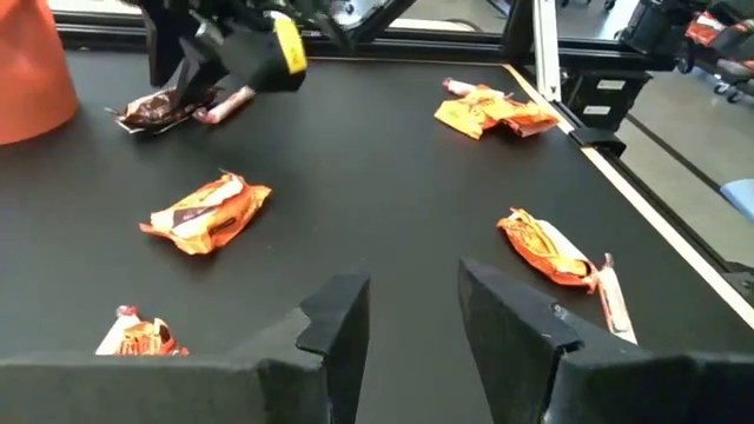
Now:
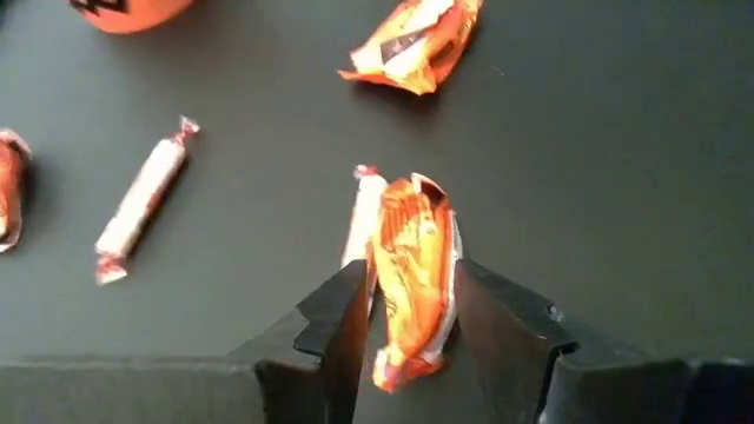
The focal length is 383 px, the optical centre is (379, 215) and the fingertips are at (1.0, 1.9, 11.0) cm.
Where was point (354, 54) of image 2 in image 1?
[153, 214]
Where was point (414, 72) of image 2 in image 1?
[194, 236]
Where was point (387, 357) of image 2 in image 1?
out of view
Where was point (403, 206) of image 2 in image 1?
[136, 344]
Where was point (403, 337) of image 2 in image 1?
out of view
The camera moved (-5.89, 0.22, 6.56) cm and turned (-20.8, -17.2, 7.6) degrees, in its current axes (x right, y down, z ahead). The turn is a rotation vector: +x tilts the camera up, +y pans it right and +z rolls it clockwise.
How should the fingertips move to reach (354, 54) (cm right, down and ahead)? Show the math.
In image 1: (153, 214)
Lens distortion: small
Corrected for the turn = (153, 214) rotated by (20.8, 17.2, -7.6) degrees = (274, 98)
Parallax in x = 274 − 354 = -80 px
Pixels from centre = 274 − 379 = -105 px
Depth = (focal length × move right − pixels from centre × move ahead) / parallax = (383 × (-5.89) − (-105) × 6.56) / (-80) = (-2255.87 − (-688.8)) / (-80) = -1567.07 / (-80) = 19.6 cm
Right of the camera = (x − centre x) × depth / focal length = (354 − 379) × 19.6 / 383 = -1.3 cm
Down from the camera = (y − centre y) × depth / focal length = (54 − 215) × 19.6 / 383 = -8.2 cm
From the fingertips = (right, down, depth) − fingertips = (-1.3, -8.2, 19.6) − (1.0, 1.9, 11.0) = (-2.3, -10.1, 8.6) cm
Between the fingers? no
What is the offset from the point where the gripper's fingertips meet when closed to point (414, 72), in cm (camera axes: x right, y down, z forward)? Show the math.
In image 1: (194, 236)
Lens distortion: small
Corrected for the turn = (194, 236) rotated by (20.8, 17.2, -7.6) degrees = (313, 113)
Parallax in x = 313 − 414 = -101 px
Pixels from centre = 313 − 379 = -66 px
Depth = (focal length × move right − pixels from centre × move ahead) / parallax = (383 × (-5.89) − (-66) × 6.56) / (-101) = (-2255.87 − (-432.96)) / (-101) = -1822.91 / (-101) = 18.0 cm
Right of the camera = (x − centre x) × depth / focal length = (414 − 379) × 18.0 / 383 = 1.6 cm
Down from the camera = (y − centre y) × depth / focal length = (72 − 215) × 18.0 / 383 = -6.7 cm
From the fingertips = (right, down, depth) − fingertips = (1.6, -6.7, 18.0) − (1.0, 1.9, 11.0) = (0.6, -8.6, 7.0) cm
Between the fingers? no
